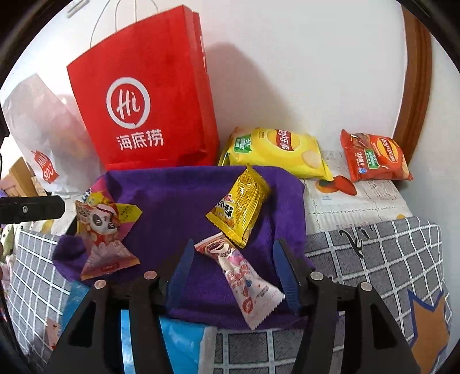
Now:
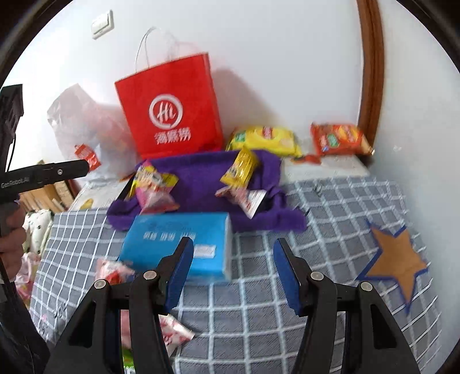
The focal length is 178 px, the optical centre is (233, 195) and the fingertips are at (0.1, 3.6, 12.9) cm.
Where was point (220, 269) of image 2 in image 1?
out of view
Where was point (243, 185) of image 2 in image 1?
[243, 235]
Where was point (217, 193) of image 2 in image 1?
[199, 244]
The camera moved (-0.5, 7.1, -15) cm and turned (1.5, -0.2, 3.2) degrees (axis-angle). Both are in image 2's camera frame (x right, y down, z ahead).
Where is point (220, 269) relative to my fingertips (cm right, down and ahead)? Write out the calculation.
In image 1: out of view, so can't triangulate
Depth ≈ 18.7 cm
Right of the camera ≈ -1.4 cm
Down from the camera ≈ 8.3 cm
From the fingertips = (right, down, depth) − fingertips = (-1.4, 8.3, 18.7) − (0.1, 3.6, 12.9) = (-1.5, 4.7, 5.8) cm
Between the fingers? no
